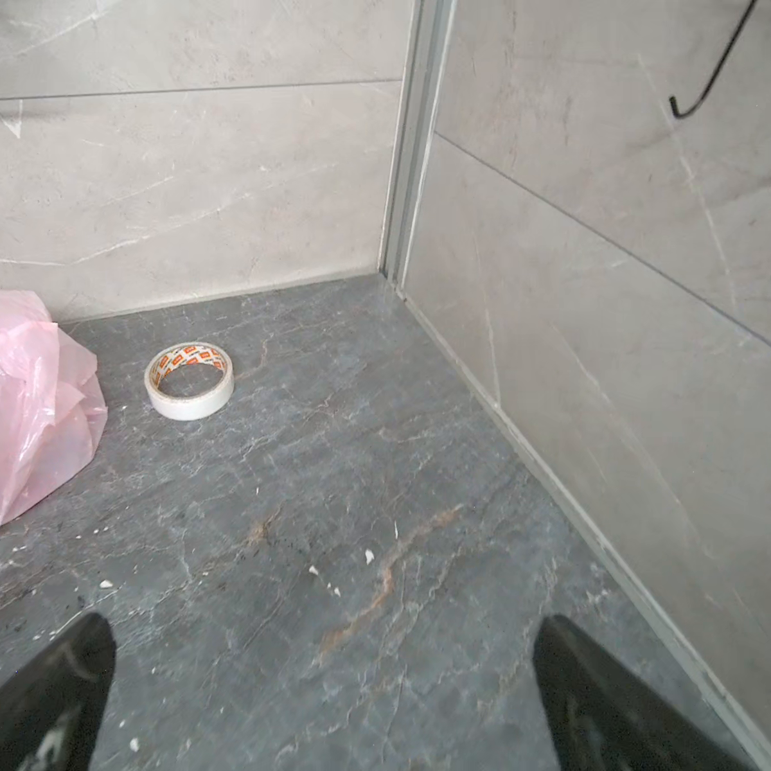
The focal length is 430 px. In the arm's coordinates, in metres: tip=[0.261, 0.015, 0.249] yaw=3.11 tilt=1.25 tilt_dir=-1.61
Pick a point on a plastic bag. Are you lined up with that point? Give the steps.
Plastic bag: pixel (4, 400)
Going straight down, the gripper lands at: (314, 767)
Error right in the picture: about -0.234 m
Error up in the picture: about 0.191 m
Picture right, in the arm's axes = (cos(yaw), sin(yaw)) = (cos(3.11), sin(3.11)) = (-1.000, 0.032)
Picture up, in the arm's axes = (-sin(yaw), cos(yaw)) = (-0.032, -1.000)
Move = error right * picture right + error up * picture up = -0.234 * (-1.000, 0.032) + 0.191 * (-0.032, -1.000) = (0.228, -0.198) m
Goal = tip + move = (0.261, 0.015) + (0.228, -0.198) = (0.489, -0.183) m
Distance to move = sqrt(0.228^2 + (-0.198)^2) = 0.302 m
Lined up (within 0.02 m)? 0.302 >= 0.02, so no
